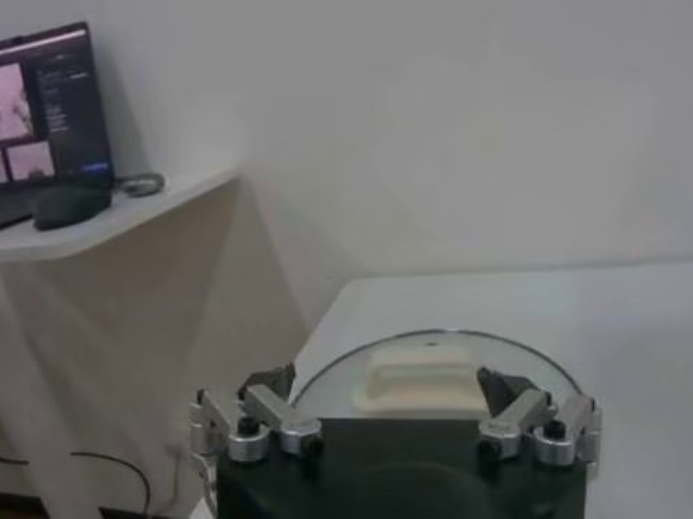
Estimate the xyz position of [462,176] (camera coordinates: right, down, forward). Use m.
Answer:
(0.165, -0.117, 0.653)

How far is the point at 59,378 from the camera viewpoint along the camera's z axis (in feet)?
3.615

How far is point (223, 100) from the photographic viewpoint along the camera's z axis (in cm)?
72.3

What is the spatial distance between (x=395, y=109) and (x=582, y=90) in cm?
24.2

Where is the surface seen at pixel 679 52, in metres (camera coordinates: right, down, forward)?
(0.394, -0.244, 0.524)

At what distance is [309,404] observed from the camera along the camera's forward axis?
47.5 cm

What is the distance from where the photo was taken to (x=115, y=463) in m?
1.161

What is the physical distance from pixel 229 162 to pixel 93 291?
1.433 feet

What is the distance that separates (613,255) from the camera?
62.5 cm

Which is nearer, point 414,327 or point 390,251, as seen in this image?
point 414,327

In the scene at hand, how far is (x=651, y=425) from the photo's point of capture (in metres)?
0.367

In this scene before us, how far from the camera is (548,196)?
0.627 meters

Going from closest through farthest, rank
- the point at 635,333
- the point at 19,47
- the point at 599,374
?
the point at 599,374 → the point at 635,333 → the point at 19,47

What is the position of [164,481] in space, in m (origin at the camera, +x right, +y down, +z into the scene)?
(-0.437, 0.534, 1.131)

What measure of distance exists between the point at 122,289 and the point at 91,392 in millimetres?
321

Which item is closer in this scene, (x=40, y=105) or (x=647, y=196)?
(x=647, y=196)

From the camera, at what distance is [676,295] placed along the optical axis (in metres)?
0.523

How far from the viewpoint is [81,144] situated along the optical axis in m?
0.774

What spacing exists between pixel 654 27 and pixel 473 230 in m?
0.326

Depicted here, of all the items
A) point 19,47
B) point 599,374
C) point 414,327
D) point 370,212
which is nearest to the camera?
point 599,374

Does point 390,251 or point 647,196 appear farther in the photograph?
point 390,251

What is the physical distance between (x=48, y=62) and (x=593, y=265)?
89.4 cm

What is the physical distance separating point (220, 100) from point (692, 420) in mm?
707
